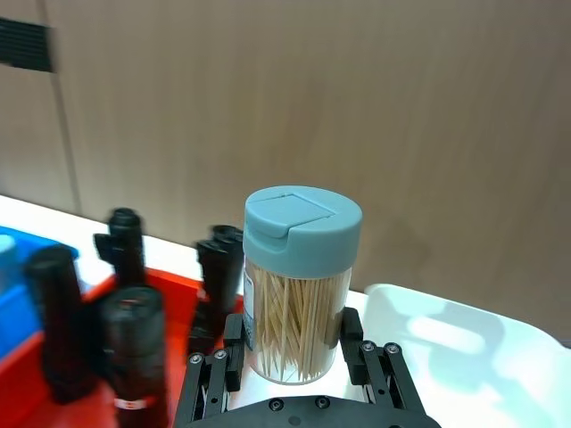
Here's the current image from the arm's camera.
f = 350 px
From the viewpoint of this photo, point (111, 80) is 537 millimetres away.
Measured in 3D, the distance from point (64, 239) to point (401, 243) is 560 millimetres.
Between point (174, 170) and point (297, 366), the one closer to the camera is point (297, 366).
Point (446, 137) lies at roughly 433 millimetres from the camera.
